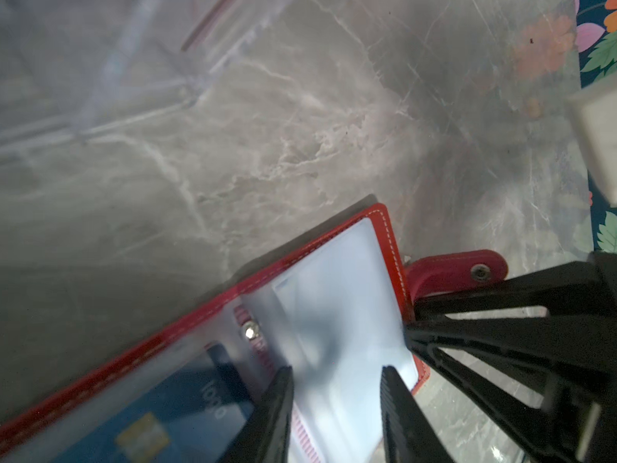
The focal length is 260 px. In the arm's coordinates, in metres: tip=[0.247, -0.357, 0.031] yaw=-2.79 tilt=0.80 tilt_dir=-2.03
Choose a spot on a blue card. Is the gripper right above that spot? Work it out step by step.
Blue card: at (155, 417)
Where the gripper would land: (339, 381)
Error right in the picture ≈ -0.054 m
Error up in the picture ≈ -0.002 m
Picture right, in the arm's axes = (cos(yaw), sin(yaw)) = (cos(-2.79), sin(-2.79)) = (-0.939, -0.344)
Picture up, in the arm's axes = (-sin(yaw), cos(yaw)) = (0.344, -0.939)
Move = error right × picture right + error up × picture up = -0.054 × (-0.939, -0.344) + (-0.002) × (0.344, -0.939) = (0.050, 0.020) m
New position = tip + move = (0.247, -0.357) + (0.050, 0.020) = (0.297, -0.337) m
Distance to move = √(0.050² + 0.020²) = 0.054 m
Lined up (within 0.02 m)? 0.054 ≥ 0.02, so no
